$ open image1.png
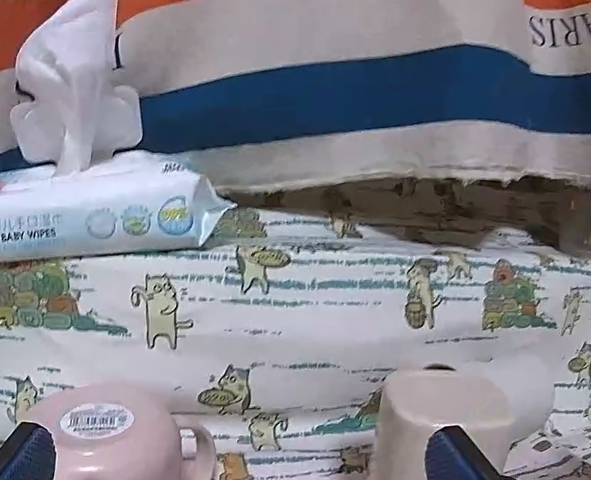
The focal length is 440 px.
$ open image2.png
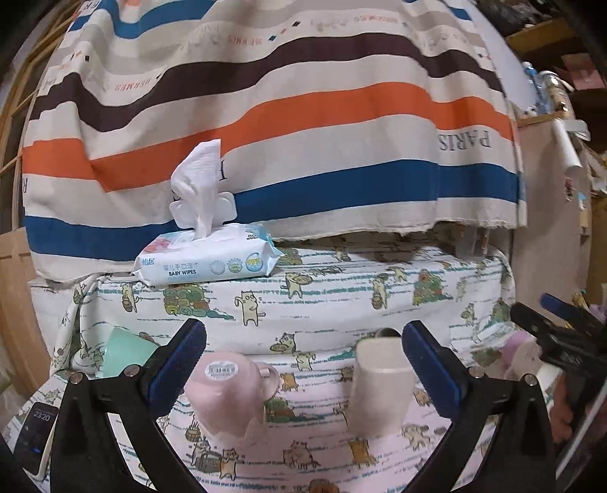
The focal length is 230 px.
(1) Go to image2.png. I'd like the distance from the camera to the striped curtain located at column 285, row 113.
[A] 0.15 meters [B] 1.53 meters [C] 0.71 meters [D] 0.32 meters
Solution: D
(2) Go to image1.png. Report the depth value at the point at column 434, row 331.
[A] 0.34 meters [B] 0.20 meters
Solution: A
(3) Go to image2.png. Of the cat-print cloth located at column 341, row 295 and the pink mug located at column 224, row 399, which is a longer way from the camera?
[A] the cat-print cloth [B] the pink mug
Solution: A
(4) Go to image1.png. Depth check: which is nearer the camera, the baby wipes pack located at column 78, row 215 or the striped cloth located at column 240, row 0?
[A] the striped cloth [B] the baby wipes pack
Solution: B
